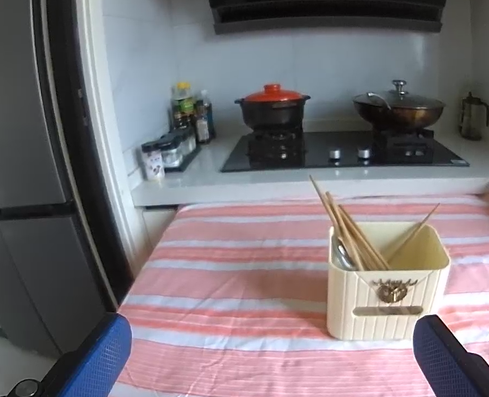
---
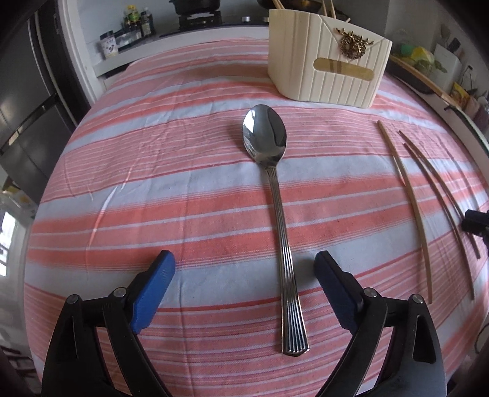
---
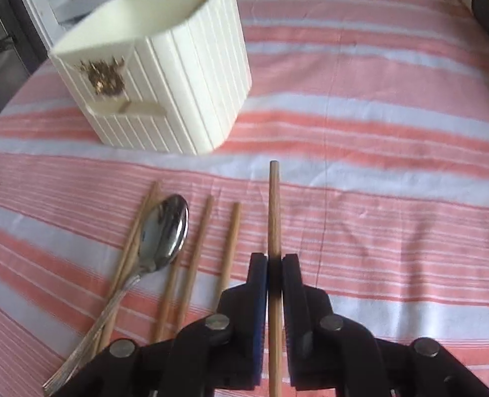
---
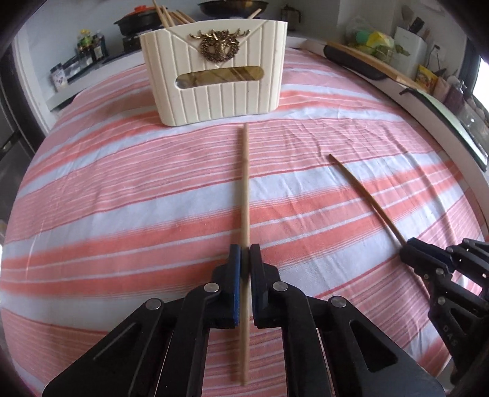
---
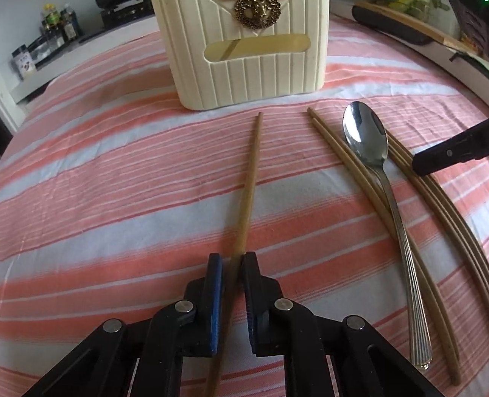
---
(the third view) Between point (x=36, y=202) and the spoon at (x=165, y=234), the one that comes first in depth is the spoon at (x=165, y=234).
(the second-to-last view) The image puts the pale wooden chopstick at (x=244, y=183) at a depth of 16.0 cm.
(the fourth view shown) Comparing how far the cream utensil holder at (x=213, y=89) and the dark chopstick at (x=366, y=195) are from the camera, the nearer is the dark chopstick.
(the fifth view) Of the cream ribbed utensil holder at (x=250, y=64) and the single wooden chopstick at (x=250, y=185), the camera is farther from the cream ribbed utensil holder.
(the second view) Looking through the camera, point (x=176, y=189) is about 14.2 cm away.
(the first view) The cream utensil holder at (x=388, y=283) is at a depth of 37.3 cm.
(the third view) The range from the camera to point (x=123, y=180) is 28.0 cm.
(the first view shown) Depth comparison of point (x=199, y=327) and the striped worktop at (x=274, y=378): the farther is point (x=199, y=327).
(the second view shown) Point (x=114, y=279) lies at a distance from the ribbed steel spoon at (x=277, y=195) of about 13.6 cm.
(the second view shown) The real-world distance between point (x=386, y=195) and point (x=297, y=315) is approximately 13.2 cm.
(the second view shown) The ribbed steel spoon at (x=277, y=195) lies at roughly 13.8 cm from the camera.
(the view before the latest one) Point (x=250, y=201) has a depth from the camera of 15.1 cm.
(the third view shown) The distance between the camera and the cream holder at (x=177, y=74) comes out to 20.6 cm.
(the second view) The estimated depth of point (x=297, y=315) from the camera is 9.4 cm.
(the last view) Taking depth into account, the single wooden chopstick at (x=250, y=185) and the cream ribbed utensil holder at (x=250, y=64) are 11.6 cm apart.
